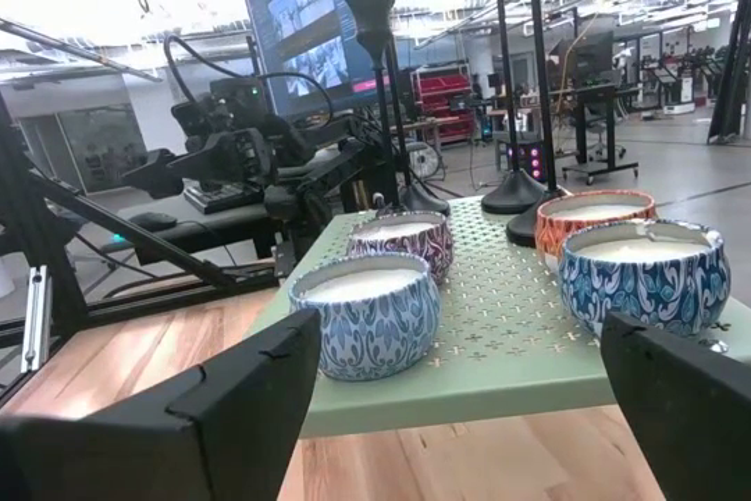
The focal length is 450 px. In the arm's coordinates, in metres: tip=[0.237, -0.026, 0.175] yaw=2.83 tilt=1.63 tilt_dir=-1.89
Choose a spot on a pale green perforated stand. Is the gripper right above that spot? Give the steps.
Pale green perforated stand: pixel (511, 363)
Going straight down, the gripper lands at: (481, 477)
Offset right in the picture ≈ 0.018 m
Offset up in the picture ≈ 0.053 m
Picture right, in the arm's axes = (cos(yaw), sin(yaw)) = (cos(2.83), sin(2.83)) = (-0.952, 0.307)
Picture up, in the arm's axes = (-sin(yaw), cos(yaw)) = (-0.307, -0.952)
Move = offset right · picture right + offset up · picture up = 0.018 · (-0.952, 0.307) + 0.053 · (-0.307, -0.952) = (-0.033, -0.045) m
New position = tip + move = (0.237, -0.026) + (-0.033, -0.045) = (0.204, -0.071) m
Length of the move = √((-0.033)² + (-0.045)²) = 0.056 m
Lined up (within 0.02 m)? 0.056 ≥ 0.02, so no
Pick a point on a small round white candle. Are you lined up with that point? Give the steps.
Small round white candle: pixel (387, 231)
Going straight down, the gripper lands at: (481, 477)
Offset right in the picture ≈ -0.032 m
Offset up in the picture ≈ 0.147 m
Picture right, in the arm's axes = (cos(yaw), sin(yaw)) = (cos(2.83), sin(2.83)) = (-0.952, 0.307)
Picture up, in the arm's axes = (-sin(yaw), cos(yaw)) = (-0.307, -0.952)
Move = offset right · picture right + offset up · picture up = -0.032 · (-0.952, 0.307) + 0.147 · (-0.307, -0.952) = (-0.015, -0.150) m
New position = tip + move = (0.237, -0.026) + (-0.015, -0.150) = (0.222, -0.176) m
Length of the move = √((-0.015)² + (-0.150)²) = 0.151 m
Lined up (within 0.02 m)? 0.151 ≥ 0.02, so no
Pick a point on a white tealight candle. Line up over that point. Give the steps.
White tealight candle: pixel (359, 285)
Going straight down, the gripper lands at: (481, 477)
Offset right in the picture ≈ -0.039 m
Offset up in the picture ≈ 0.076 m
Picture right, in the arm's axes = (cos(yaw), sin(yaw)) = (cos(2.83), sin(2.83)) = (-0.952, 0.307)
Picture up, in the arm's axes = (-sin(yaw), cos(yaw)) = (-0.307, -0.952)
Move = offset right · picture right + offset up · picture up = -0.039 · (-0.952, 0.307) + 0.076 · (-0.307, -0.952) = (0.014, -0.084) m
New position = tip + move = (0.237, -0.026) + (0.014, -0.084) = (0.251, -0.110) m
Length of the move = √(0.014² + (-0.084)²) = 0.085 m
Lined up before the move (within 0.02 m)? 0.085 ≥ 0.02, so no
